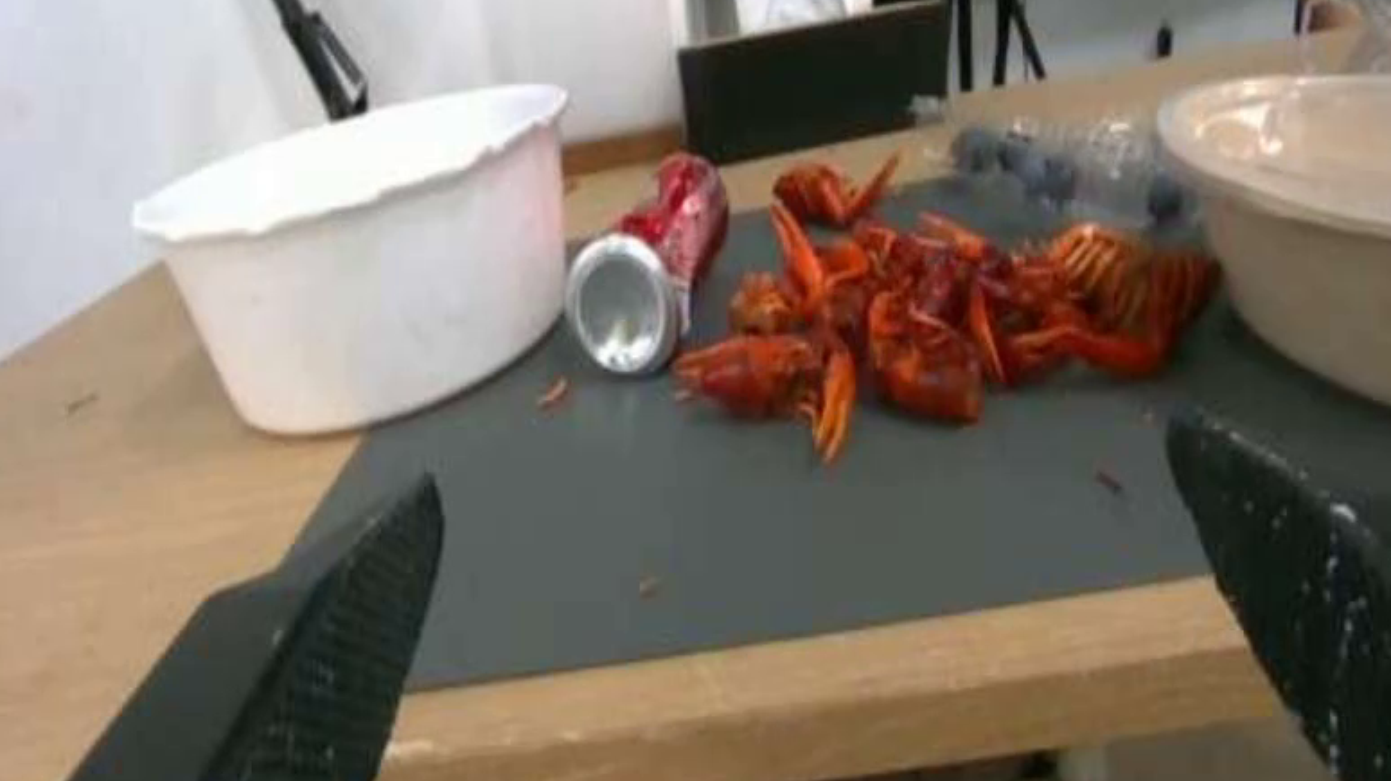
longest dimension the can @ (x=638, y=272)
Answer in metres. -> Somewhere around 0.129 m.
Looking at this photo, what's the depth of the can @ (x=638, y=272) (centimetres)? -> Maybe 41.4 cm.
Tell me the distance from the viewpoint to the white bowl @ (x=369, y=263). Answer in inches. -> 15.8 in from the camera.
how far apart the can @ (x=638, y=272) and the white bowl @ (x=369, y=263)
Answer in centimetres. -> About 12.3 cm.
